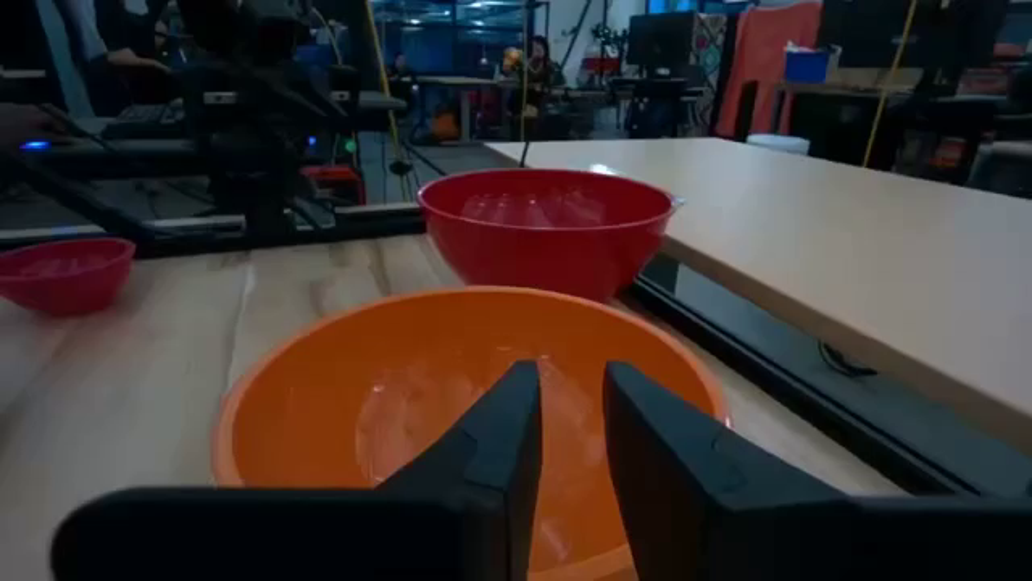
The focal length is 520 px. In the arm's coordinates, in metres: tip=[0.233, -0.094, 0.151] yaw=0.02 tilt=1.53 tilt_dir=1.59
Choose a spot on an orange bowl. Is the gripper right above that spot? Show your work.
Orange bowl: pixel (342, 405)
Where the gripper would land: below the image
Error right in the image ≈ -0.106 m
Error up in the image ≈ 0.147 m
Image right, in the arm's axes = (cos(yaw), sin(yaw)) = (cos(0.02), sin(0.02)) = (1.000, 0.020)
Image up, in the arm's axes = (-sin(yaw), cos(yaw)) = (-0.020, 1.000)
Move = error right × image right + error up × image up = -0.106 × (1.000, 0.020) + 0.147 × (-0.020, 1.000) = (-0.109, 0.145) m
Goal = tip + move = (0.233, -0.094) + (-0.109, 0.145) = (0.124, 0.051) m
Length of the move = √((-0.109)² + 0.145²) = 0.181 m
Lined up (within 0.02 m)? 0.181 ≥ 0.02, so no
